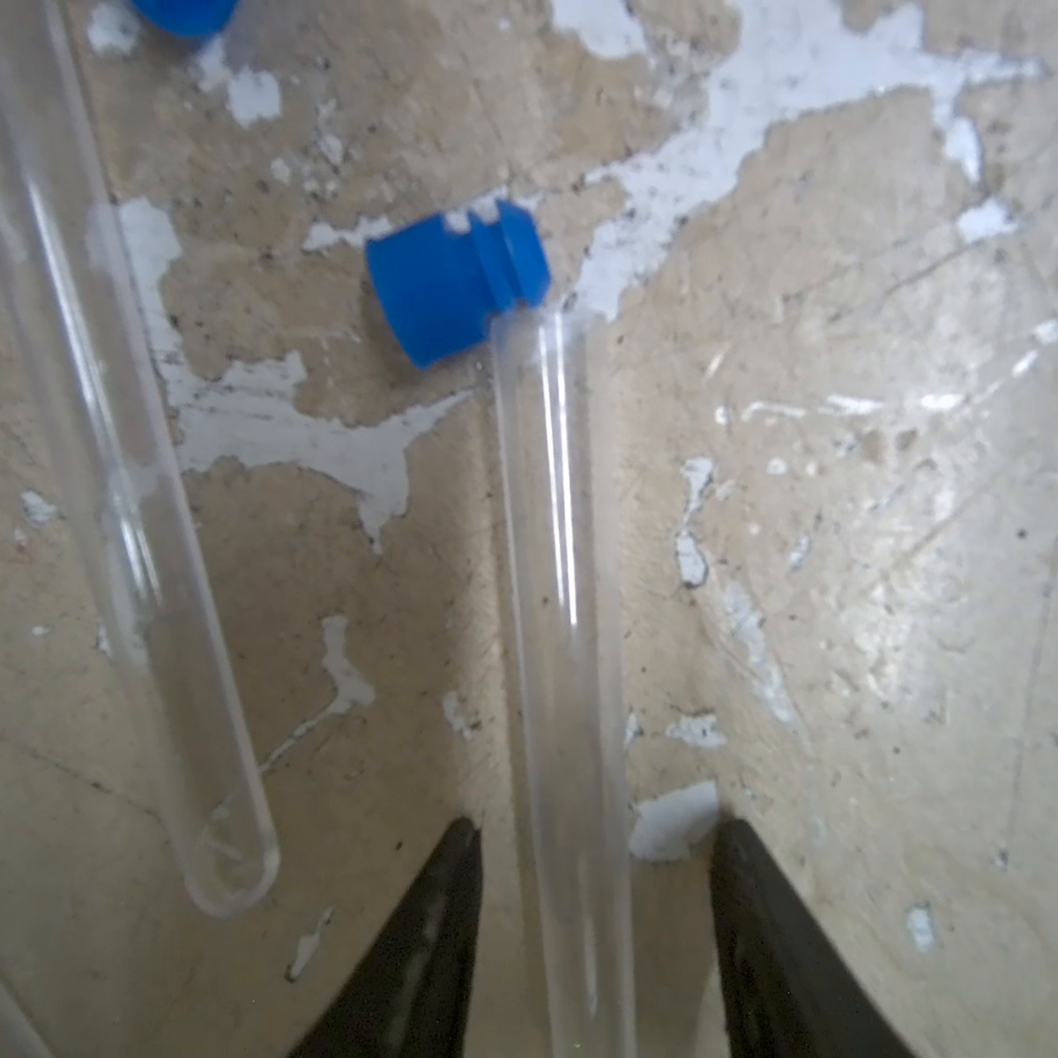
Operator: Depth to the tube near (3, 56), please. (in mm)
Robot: 86 millimeters
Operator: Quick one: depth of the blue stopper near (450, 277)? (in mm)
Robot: 78 millimeters
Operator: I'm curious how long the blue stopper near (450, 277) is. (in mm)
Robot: 23 millimeters
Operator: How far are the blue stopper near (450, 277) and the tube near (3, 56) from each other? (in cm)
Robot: 7.5 centimeters
